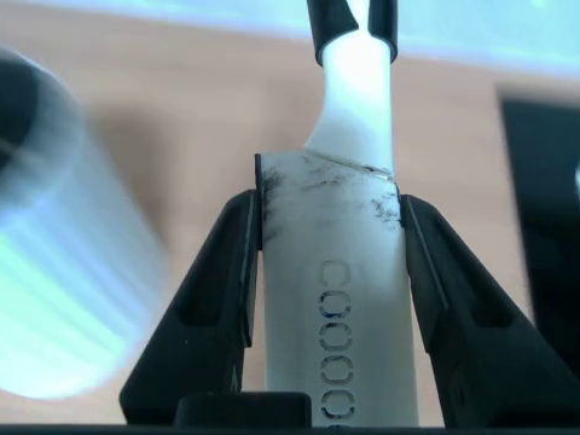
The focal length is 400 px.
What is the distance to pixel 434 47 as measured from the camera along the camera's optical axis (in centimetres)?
50.4

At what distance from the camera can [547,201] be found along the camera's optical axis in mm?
384

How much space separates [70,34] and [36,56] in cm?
5.9

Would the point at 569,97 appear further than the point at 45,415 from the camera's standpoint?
Yes

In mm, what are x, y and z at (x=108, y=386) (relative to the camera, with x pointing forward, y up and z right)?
(302, -127, -137)

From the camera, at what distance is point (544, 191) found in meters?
0.390

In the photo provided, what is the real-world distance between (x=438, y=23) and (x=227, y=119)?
11.17 inches

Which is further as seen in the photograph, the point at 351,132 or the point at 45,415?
the point at 45,415

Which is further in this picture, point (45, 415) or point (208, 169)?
point (208, 169)

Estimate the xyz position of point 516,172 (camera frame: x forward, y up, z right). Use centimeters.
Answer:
(40.7, 4.8, 23.8)

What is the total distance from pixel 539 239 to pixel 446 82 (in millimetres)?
239

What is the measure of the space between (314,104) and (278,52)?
4.20 inches

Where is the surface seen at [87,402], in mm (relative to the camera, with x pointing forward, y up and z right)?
(295, -137, -149)

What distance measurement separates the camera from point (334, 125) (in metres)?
0.130

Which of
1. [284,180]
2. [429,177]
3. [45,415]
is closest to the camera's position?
[284,180]

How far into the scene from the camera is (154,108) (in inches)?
19.13

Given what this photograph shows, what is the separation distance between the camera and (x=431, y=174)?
1.347ft

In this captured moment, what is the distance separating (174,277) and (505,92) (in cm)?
44.7

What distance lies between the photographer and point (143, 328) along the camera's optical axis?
0.335 metres

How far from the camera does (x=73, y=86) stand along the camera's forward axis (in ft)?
1.678

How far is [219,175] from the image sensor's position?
419 millimetres

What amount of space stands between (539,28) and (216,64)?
401 millimetres

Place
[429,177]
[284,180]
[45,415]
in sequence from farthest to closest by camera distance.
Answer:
[429,177]
[45,415]
[284,180]
